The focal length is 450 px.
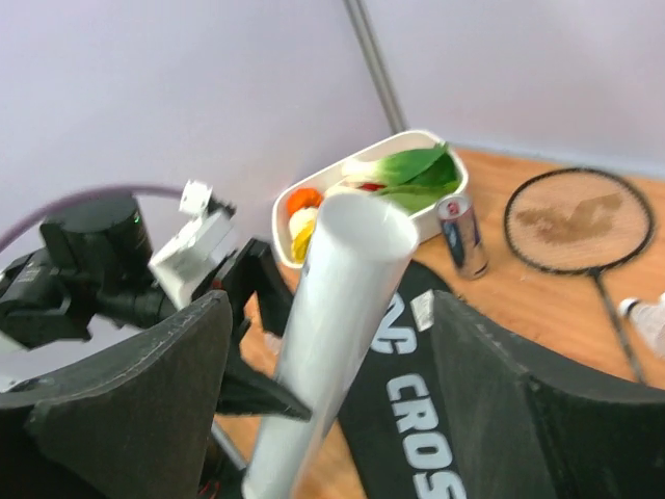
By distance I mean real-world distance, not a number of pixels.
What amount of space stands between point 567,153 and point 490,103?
0.549ft

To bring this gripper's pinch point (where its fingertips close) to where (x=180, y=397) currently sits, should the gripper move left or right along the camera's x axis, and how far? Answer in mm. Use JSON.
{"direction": "left", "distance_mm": 28}

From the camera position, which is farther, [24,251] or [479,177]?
[479,177]

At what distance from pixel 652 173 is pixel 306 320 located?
66.5 cm

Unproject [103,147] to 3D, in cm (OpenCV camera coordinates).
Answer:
(-36.4, -16.2, 70.5)

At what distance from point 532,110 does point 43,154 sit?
801 millimetres

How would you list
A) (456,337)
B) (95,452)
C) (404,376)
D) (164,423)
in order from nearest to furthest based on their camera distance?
(95,452) → (164,423) → (456,337) → (404,376)

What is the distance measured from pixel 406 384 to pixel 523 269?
0.798ft

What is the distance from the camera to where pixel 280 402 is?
0.341m

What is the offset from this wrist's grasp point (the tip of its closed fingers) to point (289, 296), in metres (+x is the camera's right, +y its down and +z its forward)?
(-0.032, 0.024, 0.238)

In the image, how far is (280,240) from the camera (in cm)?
82.4

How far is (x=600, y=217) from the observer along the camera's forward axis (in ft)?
2.169

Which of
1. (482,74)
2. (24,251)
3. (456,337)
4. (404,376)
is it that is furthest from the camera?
(482,74)

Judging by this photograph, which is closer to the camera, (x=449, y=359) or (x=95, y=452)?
(x=95, y=452)

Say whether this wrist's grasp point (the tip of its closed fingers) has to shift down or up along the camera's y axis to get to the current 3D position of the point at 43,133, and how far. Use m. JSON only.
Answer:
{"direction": "up", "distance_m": 0.187}

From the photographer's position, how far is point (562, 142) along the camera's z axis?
78.3cm

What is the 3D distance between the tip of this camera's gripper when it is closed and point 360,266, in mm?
115

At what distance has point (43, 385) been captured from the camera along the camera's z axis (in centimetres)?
7.5

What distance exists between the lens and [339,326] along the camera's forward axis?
11.58 inches

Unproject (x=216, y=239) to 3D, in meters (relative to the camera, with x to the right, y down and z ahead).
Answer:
(-0.077, -0.006, 0.295)

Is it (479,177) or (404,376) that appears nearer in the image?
(404,376)

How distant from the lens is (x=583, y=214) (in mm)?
678

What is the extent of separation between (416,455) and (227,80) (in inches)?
26.49

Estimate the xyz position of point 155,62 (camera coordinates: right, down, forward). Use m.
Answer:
(-0.286, -0.301, 0.714)

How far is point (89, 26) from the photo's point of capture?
25.37 inches

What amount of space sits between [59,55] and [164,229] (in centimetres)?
31.1

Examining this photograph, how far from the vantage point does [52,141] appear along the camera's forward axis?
2.165ft
